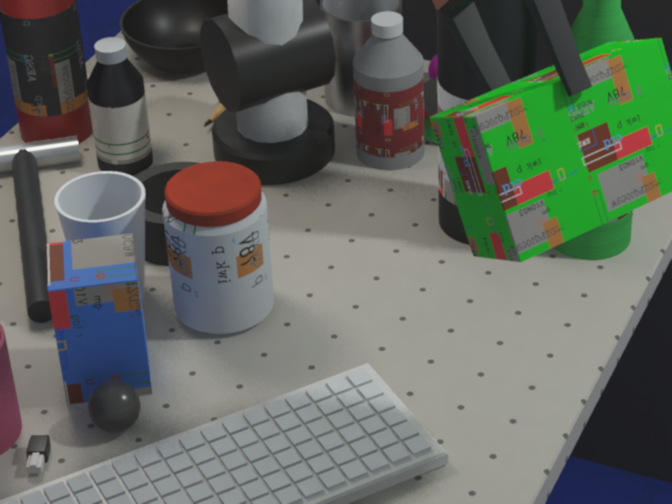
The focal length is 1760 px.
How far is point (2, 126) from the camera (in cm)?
311.6
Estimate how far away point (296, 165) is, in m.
1.707
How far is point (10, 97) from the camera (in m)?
3.195
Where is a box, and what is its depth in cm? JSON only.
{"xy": [97, 314], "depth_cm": 141.4}
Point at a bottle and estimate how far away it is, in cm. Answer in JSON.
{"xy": [118, 110], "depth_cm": 169.6}
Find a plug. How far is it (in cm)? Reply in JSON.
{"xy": [38, 453], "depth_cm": 139.9}
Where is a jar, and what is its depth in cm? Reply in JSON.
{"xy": [218, 247], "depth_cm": 146.9}
